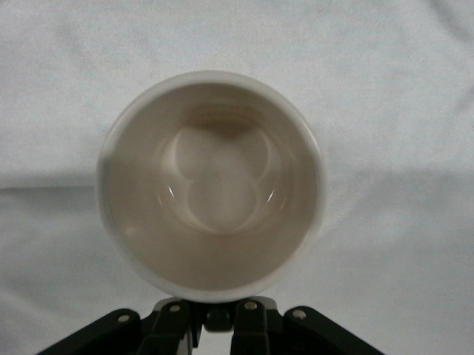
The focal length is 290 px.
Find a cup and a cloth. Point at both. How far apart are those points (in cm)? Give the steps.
Cup: pixel (209, 190), depth ≈ 20.0 cm
Cloth: pixel (378, 73), depth ≈ 21.6 cm
Difference across the image ≈ 15.4 cm
Depth difference = 21.6 - 20.0 = 1.6 cm
Distance = √(difference across the image² + depth difference²) = √(15.4² + 1.6²) = 15.5 cm
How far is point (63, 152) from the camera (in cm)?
22.1
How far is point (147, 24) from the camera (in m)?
0.211
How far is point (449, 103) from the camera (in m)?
0.219
